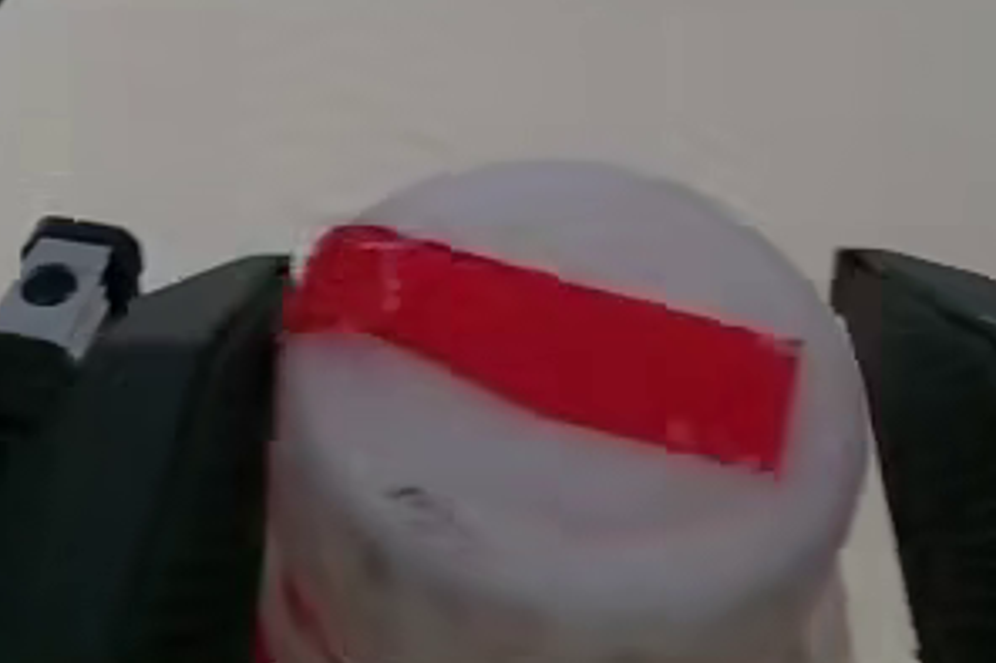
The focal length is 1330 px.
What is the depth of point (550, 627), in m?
0.078
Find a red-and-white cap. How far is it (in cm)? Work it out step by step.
Pixel: (536, 378)
Endpoints: (275, 486), (850, 511)
Span in pixels = √((850 − 275)² + (511 − 486)²) = 576 px
True span ≈ 3.7 cm
Depth = focal length × true span / span in pixels = 1330 × 3.7 / 576 = 8.5 cm
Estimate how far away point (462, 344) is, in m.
0.088
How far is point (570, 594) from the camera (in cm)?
7.8
